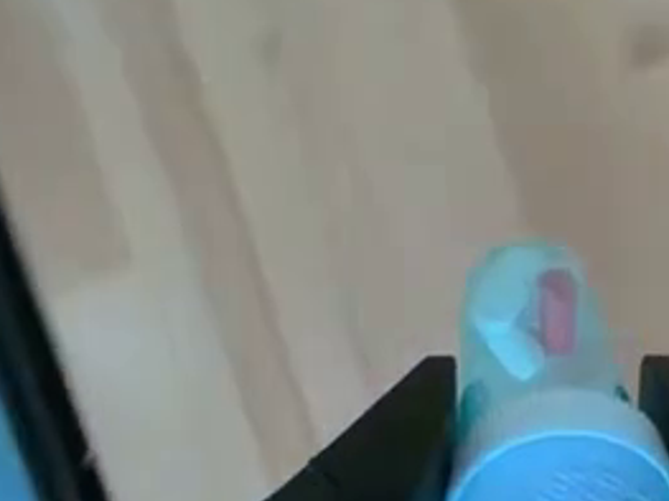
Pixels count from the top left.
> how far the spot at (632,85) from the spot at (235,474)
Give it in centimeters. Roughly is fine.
20 centimeters.
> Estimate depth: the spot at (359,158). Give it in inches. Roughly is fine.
11 inches.
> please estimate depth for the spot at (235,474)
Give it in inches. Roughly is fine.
13 inches.
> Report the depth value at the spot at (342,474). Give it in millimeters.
71 millimeters.
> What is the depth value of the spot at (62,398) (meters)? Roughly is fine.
0.35 meters.
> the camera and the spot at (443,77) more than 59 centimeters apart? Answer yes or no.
No.
